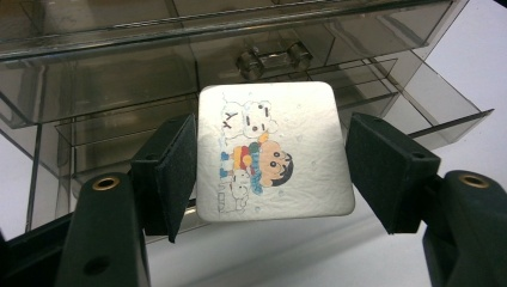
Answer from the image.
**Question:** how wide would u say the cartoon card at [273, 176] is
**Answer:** Roughly 56 mm.

